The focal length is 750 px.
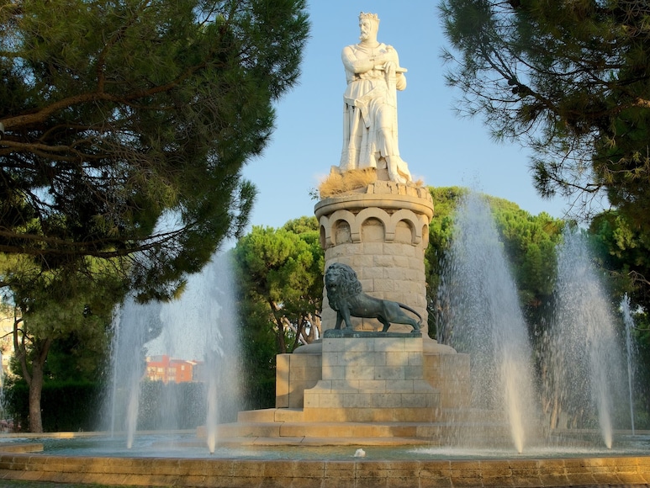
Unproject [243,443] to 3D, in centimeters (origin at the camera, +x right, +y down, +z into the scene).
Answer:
(-115, 283, 1069)

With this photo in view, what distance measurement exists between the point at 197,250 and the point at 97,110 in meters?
2.80

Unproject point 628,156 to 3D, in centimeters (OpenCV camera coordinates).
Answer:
(330, -95, 794)

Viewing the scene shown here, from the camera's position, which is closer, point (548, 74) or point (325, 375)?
point (548, 74)

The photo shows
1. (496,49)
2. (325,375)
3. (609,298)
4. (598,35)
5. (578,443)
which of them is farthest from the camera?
(609,298)

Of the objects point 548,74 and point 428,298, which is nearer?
point 548,74

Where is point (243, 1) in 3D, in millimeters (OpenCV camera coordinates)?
(-996, -2974, 9239)

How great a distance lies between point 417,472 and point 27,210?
765 centimetres

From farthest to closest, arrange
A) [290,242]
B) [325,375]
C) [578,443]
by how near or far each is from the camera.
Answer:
[290,242], [325,375], [578,443]

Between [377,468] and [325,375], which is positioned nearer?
[377,468]

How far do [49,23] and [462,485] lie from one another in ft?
19.3

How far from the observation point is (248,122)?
9.99 m

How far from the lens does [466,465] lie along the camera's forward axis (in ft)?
22.6

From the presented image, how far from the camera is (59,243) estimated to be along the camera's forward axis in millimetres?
10835

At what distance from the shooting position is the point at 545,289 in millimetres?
28575

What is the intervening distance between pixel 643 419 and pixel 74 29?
31.3 m

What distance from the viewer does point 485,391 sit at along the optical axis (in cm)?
1635

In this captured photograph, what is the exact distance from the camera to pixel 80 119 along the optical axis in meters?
9.88

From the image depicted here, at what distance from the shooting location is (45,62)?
28.8 ft

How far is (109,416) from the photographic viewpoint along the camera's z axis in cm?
2816

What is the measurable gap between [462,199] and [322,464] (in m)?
28.8

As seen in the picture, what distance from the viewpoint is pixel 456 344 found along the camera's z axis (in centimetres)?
2582

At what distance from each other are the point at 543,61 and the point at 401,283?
750cm
